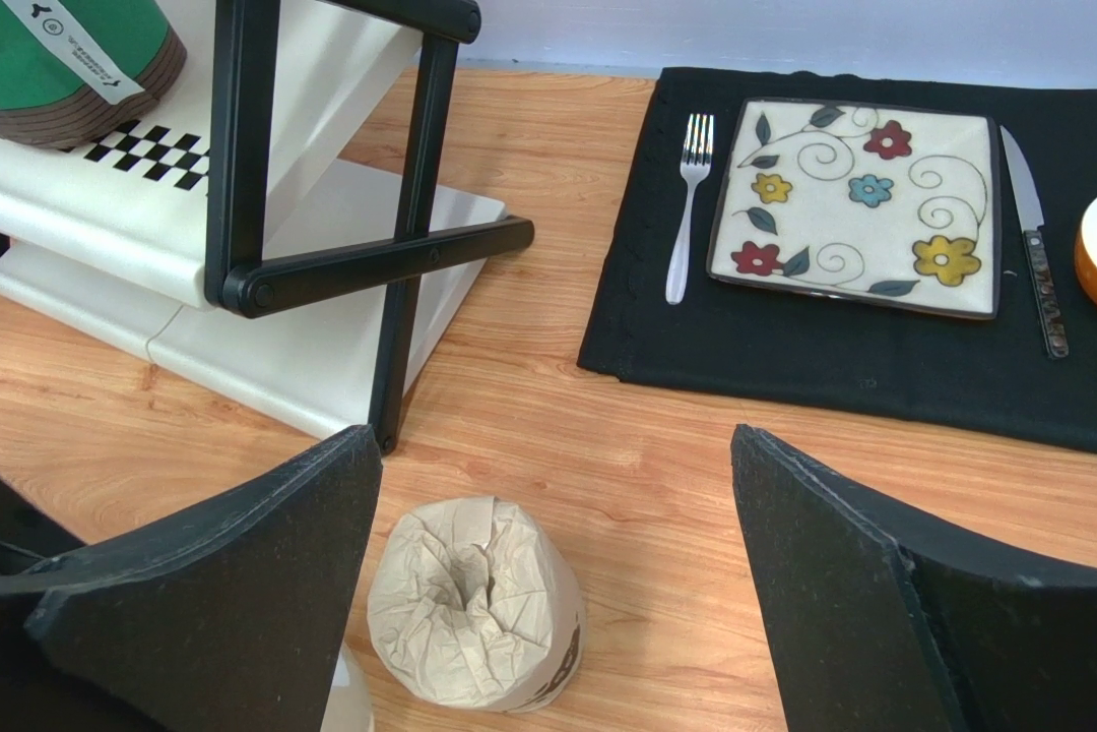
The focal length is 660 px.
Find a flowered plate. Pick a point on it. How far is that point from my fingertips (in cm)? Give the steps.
Where the fingertips would meet: pixel (552, 439), depth ≈ 14.9 cm
Flowered plate: pixel (859, 217), depth ≈ 53.5 cm
Forward = object depth - fingertip depth = 53.5 - 14.9 = 38.6 cm
Right of the fingertips ≈ 25.1 cm
Down from the fingertips ≈ -13.7 cm
Distance = √(forward² + right² + down²) = √(38.6² + 25.1² + (-13.7)²) = 48.0 cm
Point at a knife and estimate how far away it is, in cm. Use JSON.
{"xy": [1022, 176], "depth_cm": 53.7}
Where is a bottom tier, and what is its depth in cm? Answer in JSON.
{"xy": [285, 362], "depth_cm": 52.9}
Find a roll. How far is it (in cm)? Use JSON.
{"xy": [475, 593], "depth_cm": 34.1}
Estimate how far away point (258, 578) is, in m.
0.093
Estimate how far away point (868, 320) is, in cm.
49.1
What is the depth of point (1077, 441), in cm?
43.0
